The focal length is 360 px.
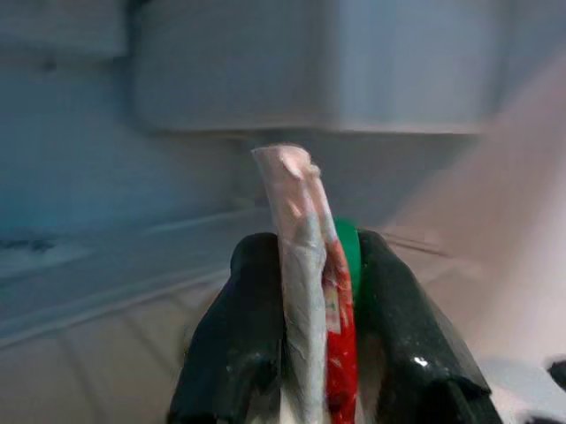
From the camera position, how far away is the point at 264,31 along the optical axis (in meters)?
0.192

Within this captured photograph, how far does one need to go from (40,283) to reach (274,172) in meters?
0.253

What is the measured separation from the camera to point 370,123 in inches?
7.11

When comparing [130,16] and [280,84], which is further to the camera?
[130,16]

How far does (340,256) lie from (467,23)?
23.0 cm

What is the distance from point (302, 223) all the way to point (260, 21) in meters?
0.167

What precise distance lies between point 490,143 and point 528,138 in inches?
1.01

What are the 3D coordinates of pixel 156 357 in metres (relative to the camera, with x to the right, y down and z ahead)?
(-0.068, 0.076, 0.188)

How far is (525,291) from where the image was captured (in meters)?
0.291

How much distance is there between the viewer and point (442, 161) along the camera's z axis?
0.315 meters

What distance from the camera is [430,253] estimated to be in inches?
13.22

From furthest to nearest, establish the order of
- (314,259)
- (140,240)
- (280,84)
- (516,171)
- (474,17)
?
(140,240)
(516,171)
(474,17)
(280,84)
(314,259)

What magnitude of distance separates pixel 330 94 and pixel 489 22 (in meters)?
0.165

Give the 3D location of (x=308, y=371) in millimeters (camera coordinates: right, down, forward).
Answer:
(4, 27, 62)

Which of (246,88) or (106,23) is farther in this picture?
(106,23)

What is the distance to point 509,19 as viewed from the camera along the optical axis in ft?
0.867

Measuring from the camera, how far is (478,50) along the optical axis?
0.802 feet

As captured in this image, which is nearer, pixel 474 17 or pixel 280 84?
pixel 280 84

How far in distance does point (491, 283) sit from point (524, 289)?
0.024 metres

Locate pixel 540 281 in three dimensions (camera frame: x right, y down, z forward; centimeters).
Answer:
(20.1, 5.4, 28.2)

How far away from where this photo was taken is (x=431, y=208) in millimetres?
330

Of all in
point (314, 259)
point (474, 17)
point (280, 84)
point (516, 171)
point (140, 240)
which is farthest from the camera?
point (140, 240)

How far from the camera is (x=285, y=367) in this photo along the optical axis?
0.064m
